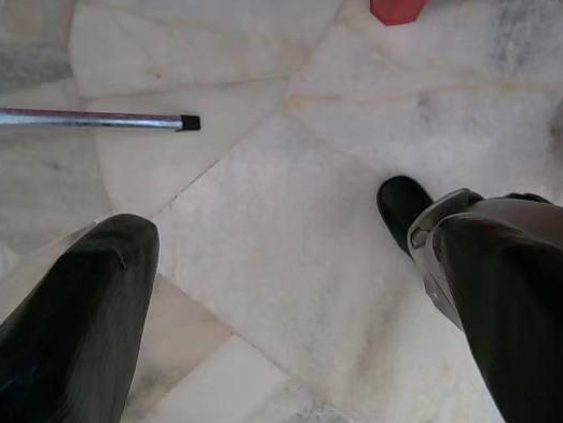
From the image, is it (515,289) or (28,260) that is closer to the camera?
(515,289)

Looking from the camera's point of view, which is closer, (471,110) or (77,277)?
(77,277)

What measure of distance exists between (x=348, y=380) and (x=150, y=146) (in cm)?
45.9

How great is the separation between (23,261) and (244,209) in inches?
15.56

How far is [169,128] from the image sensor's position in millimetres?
627

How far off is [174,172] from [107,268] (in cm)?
60.8

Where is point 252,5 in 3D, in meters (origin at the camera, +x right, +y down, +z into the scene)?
(-0.041, -0.295, 0.617)

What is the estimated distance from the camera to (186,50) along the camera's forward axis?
637 mm

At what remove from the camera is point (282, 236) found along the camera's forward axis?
643mm

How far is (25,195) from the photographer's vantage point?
70.4 centimetres

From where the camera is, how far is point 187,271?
670 mm

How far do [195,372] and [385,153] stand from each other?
441 mm

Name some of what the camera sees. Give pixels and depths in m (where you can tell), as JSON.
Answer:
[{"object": "marble floor", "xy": [277, 84], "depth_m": 0.623}, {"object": "metal rod", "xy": [50, 118]}]

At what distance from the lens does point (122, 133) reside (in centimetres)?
66.5

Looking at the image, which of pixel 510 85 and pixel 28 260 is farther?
pixel 28 260

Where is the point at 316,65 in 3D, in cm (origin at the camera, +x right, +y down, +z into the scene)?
(4.9, -20.6, 61.2)

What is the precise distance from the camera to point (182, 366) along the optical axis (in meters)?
0.69

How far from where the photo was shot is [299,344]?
0.65 metres
